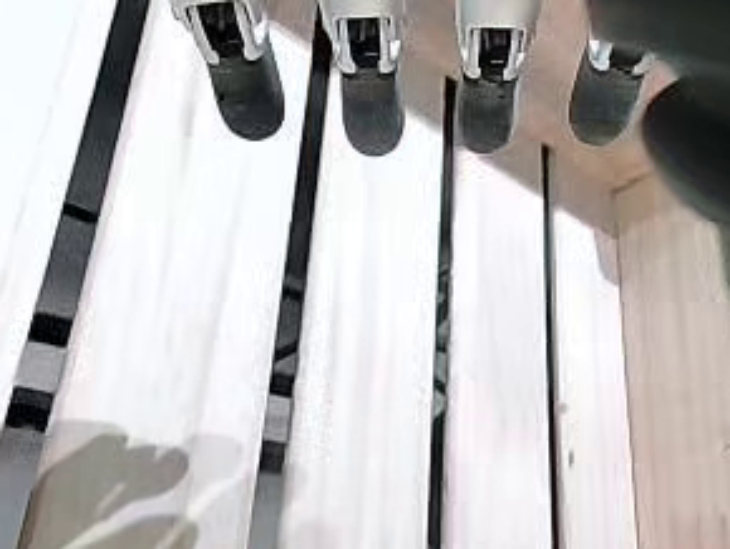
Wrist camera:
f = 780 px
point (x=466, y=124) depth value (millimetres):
180
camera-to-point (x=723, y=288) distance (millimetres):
414
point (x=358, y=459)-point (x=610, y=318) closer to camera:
point (x=358, y=459)
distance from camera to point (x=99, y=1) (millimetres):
274
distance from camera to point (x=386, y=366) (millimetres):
317
